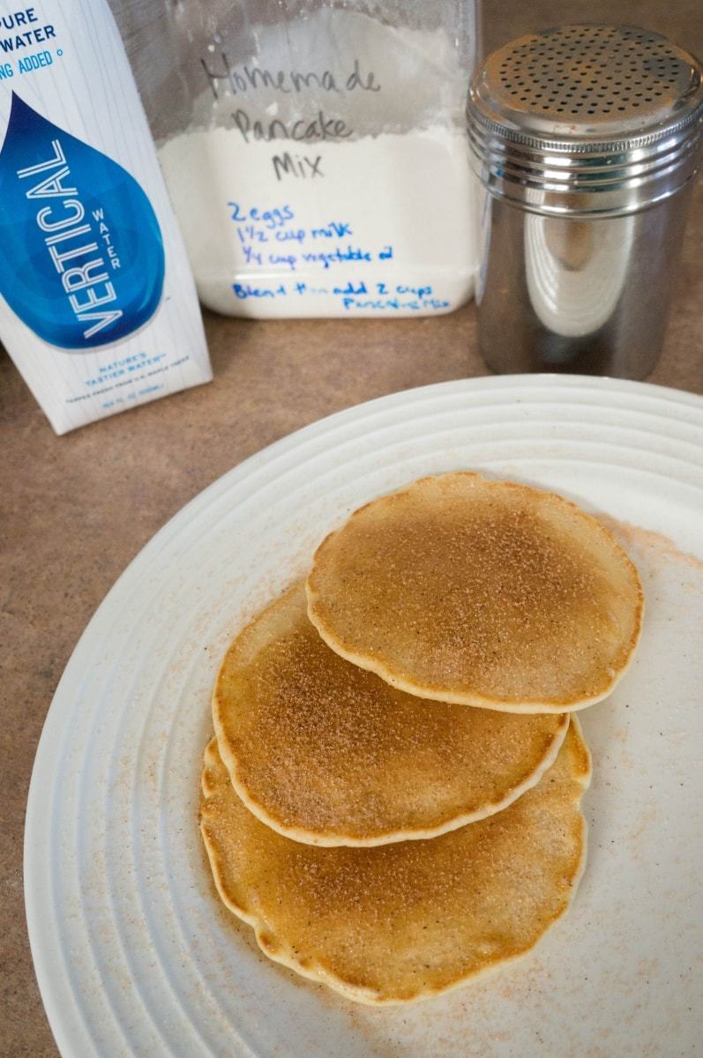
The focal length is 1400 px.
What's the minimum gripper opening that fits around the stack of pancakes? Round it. 10 cm.
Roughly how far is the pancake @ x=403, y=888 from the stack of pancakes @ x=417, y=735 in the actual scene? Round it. 4 cm.
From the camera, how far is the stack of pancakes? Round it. 37 cm.
